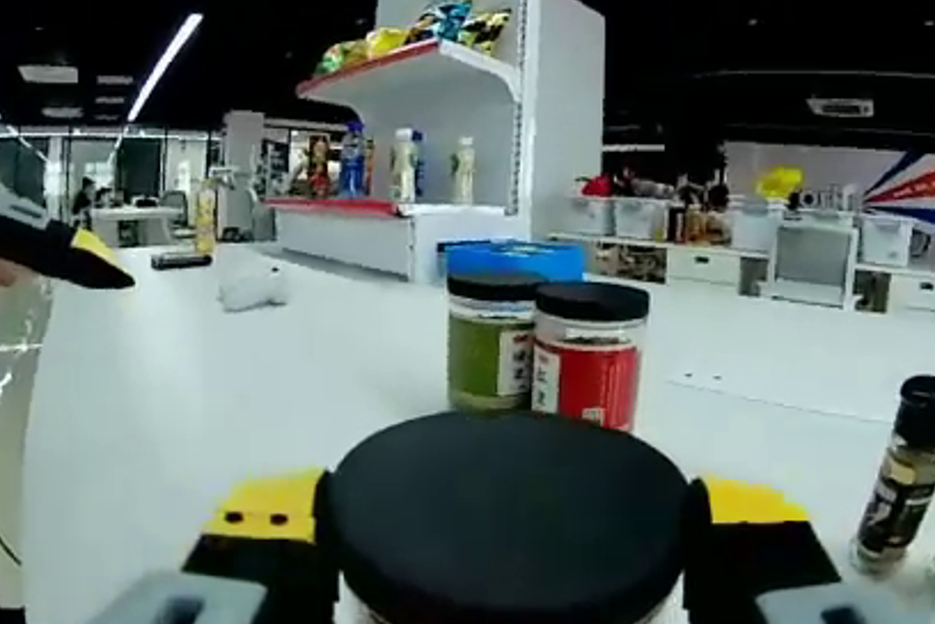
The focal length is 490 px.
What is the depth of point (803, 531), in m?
0.067
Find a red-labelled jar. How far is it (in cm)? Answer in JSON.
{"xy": [590, 324], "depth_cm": 31.9}
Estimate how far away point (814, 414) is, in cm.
38.4
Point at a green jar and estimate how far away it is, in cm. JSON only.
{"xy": [493, 303], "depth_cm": 36.8}
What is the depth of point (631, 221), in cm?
269.3
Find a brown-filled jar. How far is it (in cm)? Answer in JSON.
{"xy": [507, 542], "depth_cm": 7.6}
